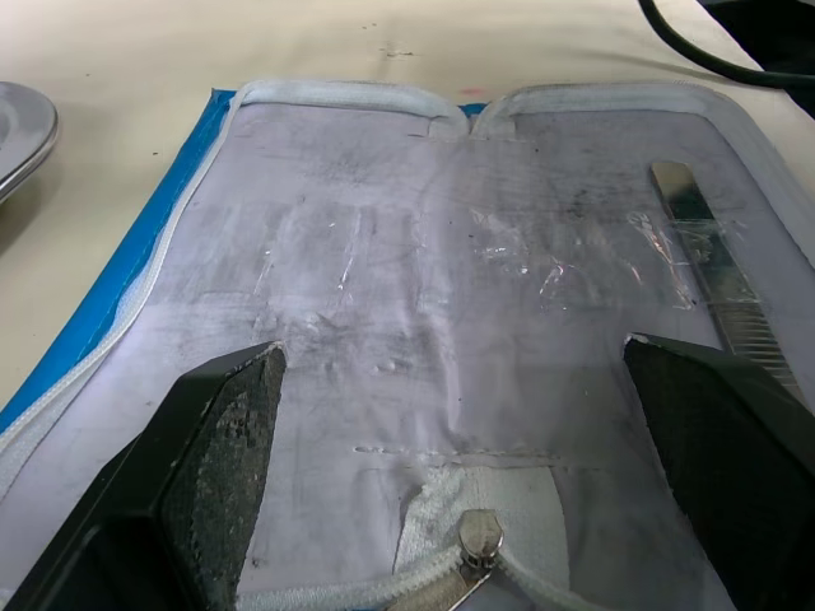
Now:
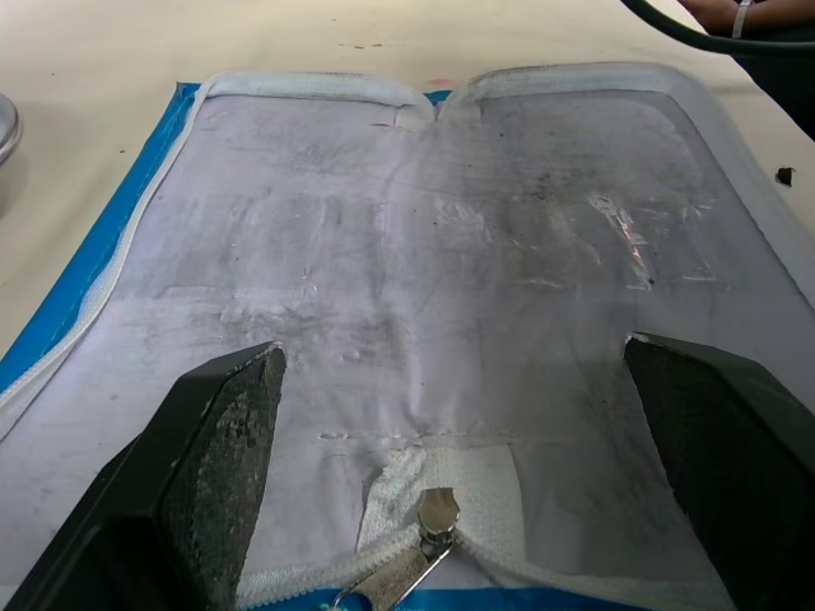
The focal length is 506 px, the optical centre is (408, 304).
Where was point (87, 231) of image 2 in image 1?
[122, 233]
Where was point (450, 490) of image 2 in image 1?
[492, 511]
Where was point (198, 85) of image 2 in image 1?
[233, 93]
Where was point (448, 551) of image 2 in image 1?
[489, 576]
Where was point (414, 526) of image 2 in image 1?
[455, 548]
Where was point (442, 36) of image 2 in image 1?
[474, 49]
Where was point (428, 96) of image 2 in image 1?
[462, 108]
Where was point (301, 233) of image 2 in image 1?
[335, 243]
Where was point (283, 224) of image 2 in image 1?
[318, 233]
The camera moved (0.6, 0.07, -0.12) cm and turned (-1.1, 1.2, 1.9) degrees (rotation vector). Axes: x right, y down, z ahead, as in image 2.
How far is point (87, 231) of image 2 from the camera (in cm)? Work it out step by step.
Match in image 1: (122, 233)
Lens distortion: small
With the camera's turn undone = (122, 233) rotated by (1.1, -1.2, -1.9) degrees = (105, 232)
Shift in x = 105 − 87 = 18 px
Pixels from centre = 105 − 408 = -303 px
Depth = (focal length × move right − pixels from centre × move ahead) / shift = (506 × 0.6 − (-303) × (-0.12)) / 18 = (303.6 − 36.36) / 18 = 267.24 / 18 = 14.8 cm
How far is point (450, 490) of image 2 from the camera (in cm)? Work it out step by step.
Match in image 1: (492, 511)
Lens distortion: small
With the camera's turn undone = (492, 511) rotated by (1.1, -1.2, -1.9) degrees = (487, 496)
Shift in x = 487 − 450 = 37 px
Pixels from centre = 487 − 408 = 79 px
Depth = (focal length × move right − pixels from centre × move ahead) / shift = (506 × 0.6 − 79 × (-0.12)) / 37 = (303.6 − (-9.48)) / 37 = 313.08 / 37 = 8.5 cm
